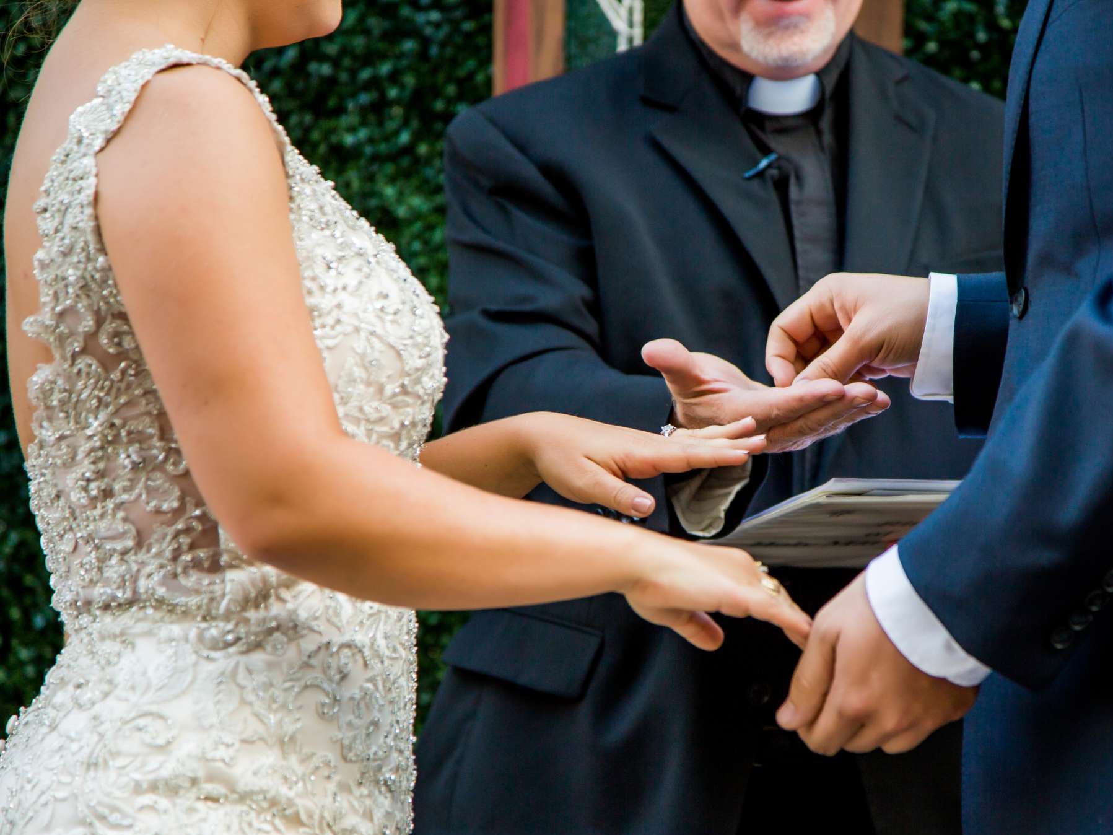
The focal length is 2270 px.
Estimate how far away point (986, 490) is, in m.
1.28
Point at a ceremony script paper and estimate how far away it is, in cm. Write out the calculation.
Pixel: (837, 520)
Edges: (707, 541), (953, 490)
Apparent size = sqrt((953 - 707)**2 + (541 - 490)**2) = 251 px
Actual size ~ 16.6 cm
Depth = focal length * actual size / apparent size = 2270 * 16.6 / 251 = 150.1 cm
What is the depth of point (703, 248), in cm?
192.9
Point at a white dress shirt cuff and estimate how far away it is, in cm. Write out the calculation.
Pixel: (918, 624)
Edges: (868, 565), (968, 687)
Apparent size = sqrt((968 - 868)**2 + (687 - 565)**2) = 158 px
Actual size ~ 9.1 cm
Depth = focal length * actual size / apparent size = 2270 * 9.1 / 158 = 130.7 cm
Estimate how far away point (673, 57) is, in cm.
204.4
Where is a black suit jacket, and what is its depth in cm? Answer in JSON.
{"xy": [562, 329], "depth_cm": 189.8}
